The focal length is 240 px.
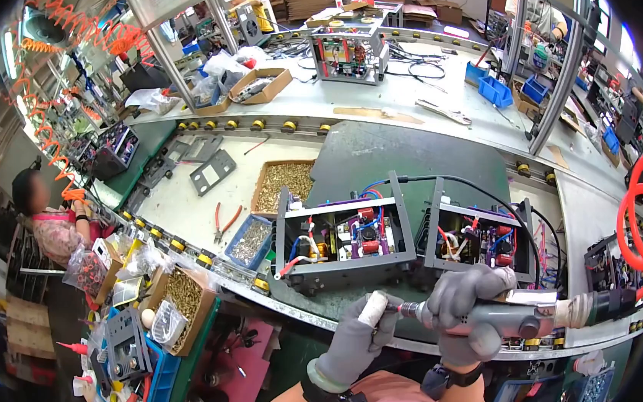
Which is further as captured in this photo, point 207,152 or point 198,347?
point 207,152

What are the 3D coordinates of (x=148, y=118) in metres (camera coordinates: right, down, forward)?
(-1.148, -0.565, 1.180)

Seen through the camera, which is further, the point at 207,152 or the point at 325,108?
the point at 207,152

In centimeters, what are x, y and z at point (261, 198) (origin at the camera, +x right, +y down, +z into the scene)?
(-18.8, -0.7, 72.3)

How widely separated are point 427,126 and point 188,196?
0.92 metres

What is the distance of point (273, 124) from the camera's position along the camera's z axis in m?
0.88

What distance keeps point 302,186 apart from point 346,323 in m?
0.50

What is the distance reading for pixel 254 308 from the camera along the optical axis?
747mm

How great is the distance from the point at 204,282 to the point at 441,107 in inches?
36.77

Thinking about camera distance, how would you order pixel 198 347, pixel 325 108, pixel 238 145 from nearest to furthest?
pixel 198 347, pixel 325 108, pixel 238 145

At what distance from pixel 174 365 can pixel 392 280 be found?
587mm

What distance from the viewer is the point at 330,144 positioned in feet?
2.33

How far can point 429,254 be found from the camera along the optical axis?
34.0 centimetres

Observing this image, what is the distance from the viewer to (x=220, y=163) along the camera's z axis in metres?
0.89

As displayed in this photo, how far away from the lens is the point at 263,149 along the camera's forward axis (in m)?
0.88

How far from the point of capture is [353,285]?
463 mm

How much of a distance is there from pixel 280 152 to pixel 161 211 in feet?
1.89

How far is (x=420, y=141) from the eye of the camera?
66.5 centimetres

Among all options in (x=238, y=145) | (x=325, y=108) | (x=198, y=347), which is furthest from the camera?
(x=238, y=145)

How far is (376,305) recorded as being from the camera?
0.872 feet

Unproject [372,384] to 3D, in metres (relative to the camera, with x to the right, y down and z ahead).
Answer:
(0.112, 0.382, 0.371)

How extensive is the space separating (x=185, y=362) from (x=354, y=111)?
94.7 centimetres
